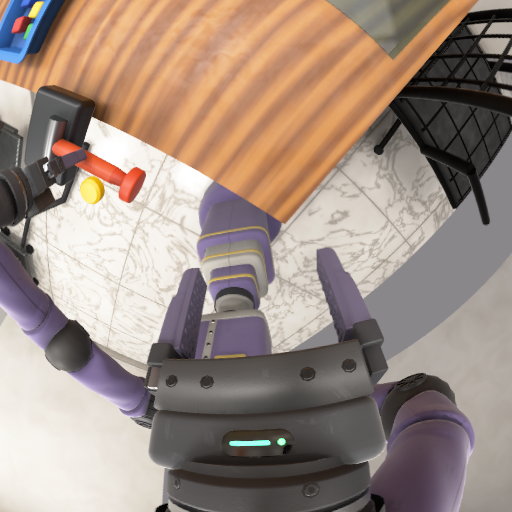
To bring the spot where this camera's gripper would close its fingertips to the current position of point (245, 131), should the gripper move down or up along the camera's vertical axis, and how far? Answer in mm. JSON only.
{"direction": "up", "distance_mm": 205}

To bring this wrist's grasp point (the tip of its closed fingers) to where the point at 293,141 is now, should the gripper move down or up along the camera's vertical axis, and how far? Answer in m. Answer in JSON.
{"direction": "up", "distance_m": 0.194}

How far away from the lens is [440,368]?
1906 mm

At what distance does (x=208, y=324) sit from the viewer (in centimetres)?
50.2

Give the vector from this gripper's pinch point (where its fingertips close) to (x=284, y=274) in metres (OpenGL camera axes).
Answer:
(0.197, -0.121, -1.389)

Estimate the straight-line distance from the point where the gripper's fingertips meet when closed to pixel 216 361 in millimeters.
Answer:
71

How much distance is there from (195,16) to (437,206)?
5.656ft

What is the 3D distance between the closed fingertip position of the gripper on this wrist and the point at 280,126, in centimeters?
27.9

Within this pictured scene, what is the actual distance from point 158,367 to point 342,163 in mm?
1227

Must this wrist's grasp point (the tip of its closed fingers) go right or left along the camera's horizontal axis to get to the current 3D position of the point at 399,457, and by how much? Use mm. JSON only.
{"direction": "right", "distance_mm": 78}

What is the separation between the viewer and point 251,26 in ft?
0.656

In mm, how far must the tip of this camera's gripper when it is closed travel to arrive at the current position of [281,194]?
279

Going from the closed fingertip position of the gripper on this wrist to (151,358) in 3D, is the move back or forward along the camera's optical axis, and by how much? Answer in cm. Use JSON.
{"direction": "back", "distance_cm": 5.2}

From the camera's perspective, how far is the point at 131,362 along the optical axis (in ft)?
7.759

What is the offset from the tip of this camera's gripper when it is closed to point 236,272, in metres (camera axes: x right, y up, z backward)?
(-0.060, -0.042, -0.522)

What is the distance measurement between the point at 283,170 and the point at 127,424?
9.876 feet

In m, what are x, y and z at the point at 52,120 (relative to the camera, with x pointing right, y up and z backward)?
(-0.299, 0.199, -0.178)

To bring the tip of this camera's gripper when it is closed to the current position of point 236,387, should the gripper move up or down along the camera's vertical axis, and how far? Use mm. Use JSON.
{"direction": "down", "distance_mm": 32}

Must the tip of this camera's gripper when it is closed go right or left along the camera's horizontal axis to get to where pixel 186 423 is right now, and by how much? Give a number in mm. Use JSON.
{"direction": "left", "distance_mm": 22}

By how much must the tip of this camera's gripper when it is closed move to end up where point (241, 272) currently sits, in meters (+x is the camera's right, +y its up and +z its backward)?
(-0.044, -0.041, -0.518)
